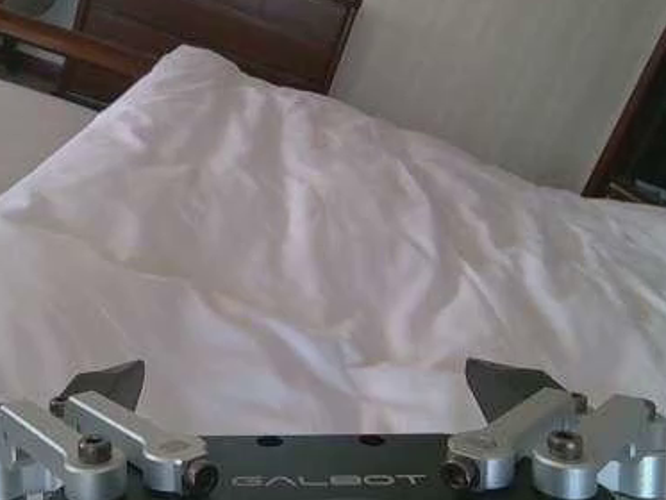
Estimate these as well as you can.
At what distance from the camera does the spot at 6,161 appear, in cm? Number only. 109
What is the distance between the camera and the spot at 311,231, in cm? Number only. 75
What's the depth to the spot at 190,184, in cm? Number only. 72
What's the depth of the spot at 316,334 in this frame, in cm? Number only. 55
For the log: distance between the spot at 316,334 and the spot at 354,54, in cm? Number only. 316
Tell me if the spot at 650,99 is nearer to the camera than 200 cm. nope
